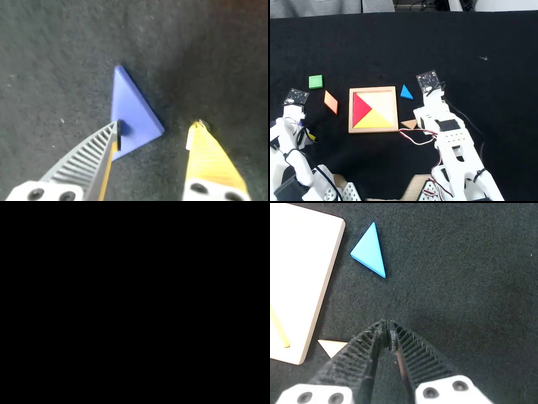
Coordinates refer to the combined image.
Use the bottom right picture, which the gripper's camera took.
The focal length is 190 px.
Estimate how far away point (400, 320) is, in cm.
15.7
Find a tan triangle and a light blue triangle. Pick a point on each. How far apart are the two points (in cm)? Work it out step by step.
Tan triangle: pixel (333, 347), depth ~ 14.6 cm
Light blue triangle: pixel (369, 250), depth ~ 15.5 cm
Difference across the image ~ 8.1 cm
Depth difference = 15.5 - 14.6 = 0.9 cm
Distance = sqrt(difference across the image**2 + depth difference**2) = sqrt(8.1**2 + 0.9**2) = 8.1 cm
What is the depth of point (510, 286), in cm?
16.7
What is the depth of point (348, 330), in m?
0.15
